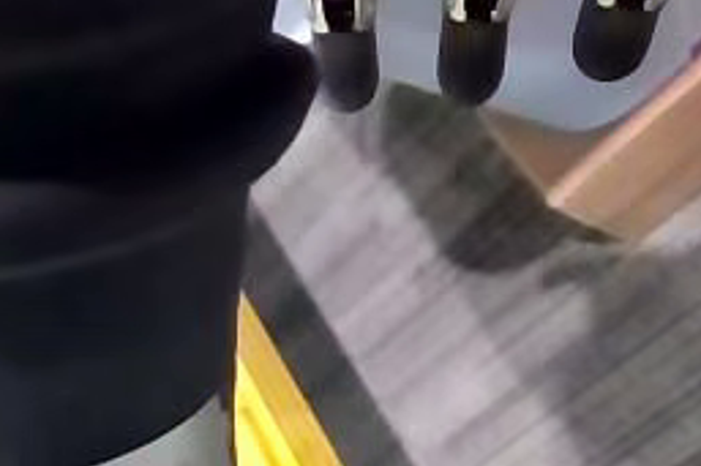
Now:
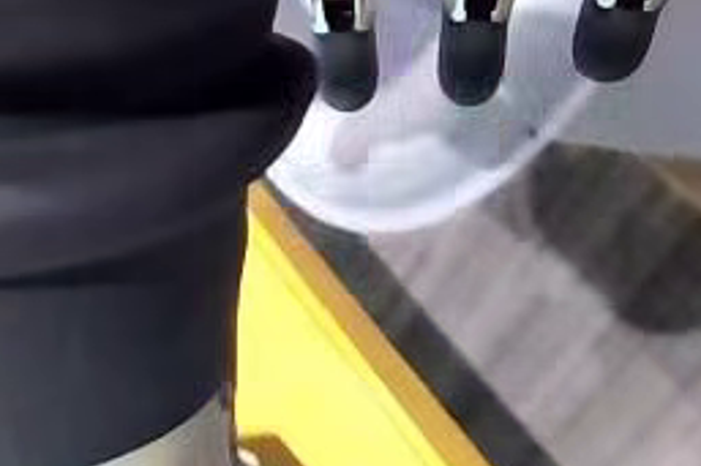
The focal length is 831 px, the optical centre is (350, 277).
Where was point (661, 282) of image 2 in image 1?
[484, 225]
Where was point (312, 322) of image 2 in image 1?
hidden
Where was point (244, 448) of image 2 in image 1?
hidden
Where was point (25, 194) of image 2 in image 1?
on the gripper
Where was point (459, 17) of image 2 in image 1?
on the gripper
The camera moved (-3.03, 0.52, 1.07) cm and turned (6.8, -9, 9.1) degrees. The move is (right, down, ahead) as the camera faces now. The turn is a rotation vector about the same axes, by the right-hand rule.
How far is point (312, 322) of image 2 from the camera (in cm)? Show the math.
Same point in image 1: hidden, so can't triangulate
Depth ≈ 59.8 cm
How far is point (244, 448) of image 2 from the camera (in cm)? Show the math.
Same point in image 1: hidden, so can't triangulate
Depth ≈ 62.5 cm
